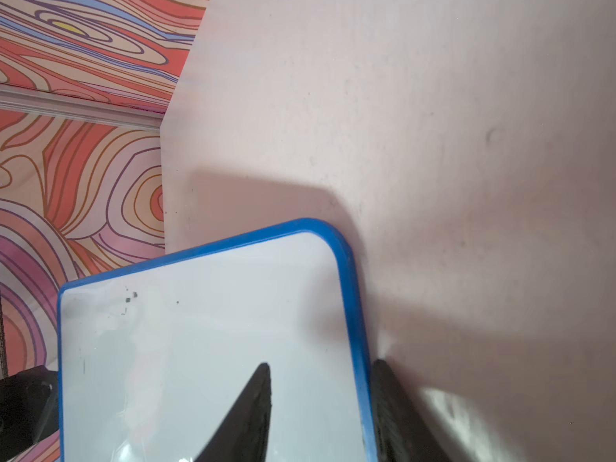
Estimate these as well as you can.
| fingertip plane to the blue-rimmed board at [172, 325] (inches) | 3.4 |
| the blue-rimmed board L/R of the fingertips | left |
